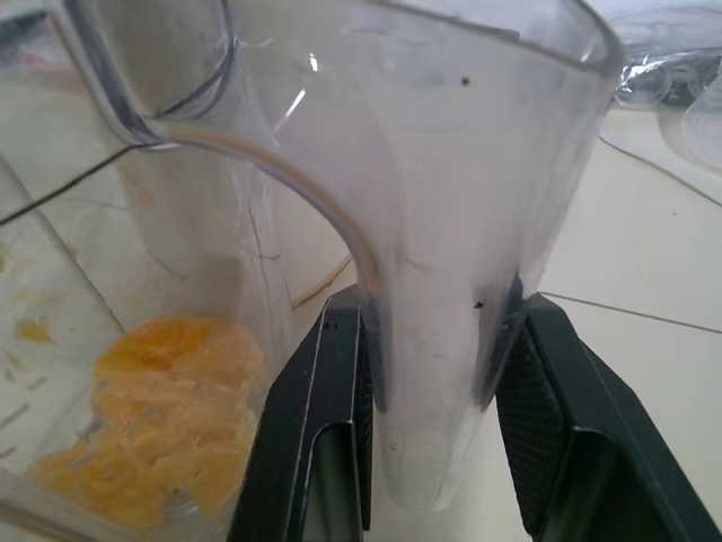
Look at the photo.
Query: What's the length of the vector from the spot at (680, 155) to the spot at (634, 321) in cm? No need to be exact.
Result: Roughly 19 cm in a straight line.
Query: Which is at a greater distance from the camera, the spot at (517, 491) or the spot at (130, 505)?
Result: Looks like the spot at (130, 505).
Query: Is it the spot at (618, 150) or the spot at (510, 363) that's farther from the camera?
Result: That would be the spot at (618, 150).
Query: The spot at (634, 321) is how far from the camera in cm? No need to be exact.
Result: 22 cm.
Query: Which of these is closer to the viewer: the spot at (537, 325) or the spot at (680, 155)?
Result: The spot at (537, 325), by the look of it.
